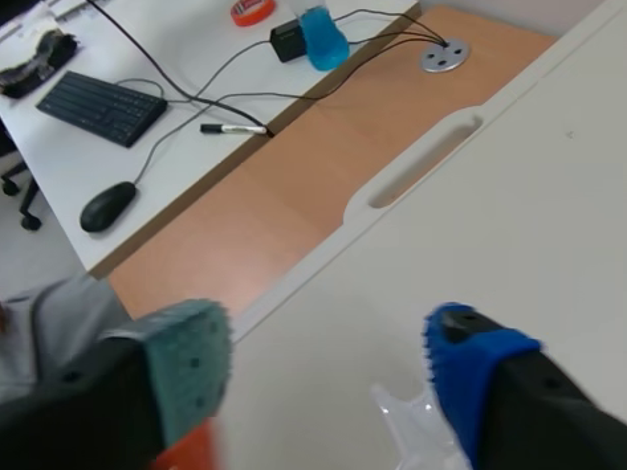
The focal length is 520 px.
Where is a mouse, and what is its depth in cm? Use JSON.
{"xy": [105, 208], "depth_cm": 81.7}
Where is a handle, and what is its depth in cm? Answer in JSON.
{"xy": [461, 125], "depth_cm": 38.0}
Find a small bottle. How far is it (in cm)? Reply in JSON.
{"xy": [325, 40], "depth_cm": 83.5}
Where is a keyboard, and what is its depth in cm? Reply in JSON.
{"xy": [117, 113], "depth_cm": 98.8}
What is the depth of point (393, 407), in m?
0.275
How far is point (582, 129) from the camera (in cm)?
33.3
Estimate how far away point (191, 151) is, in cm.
85.8
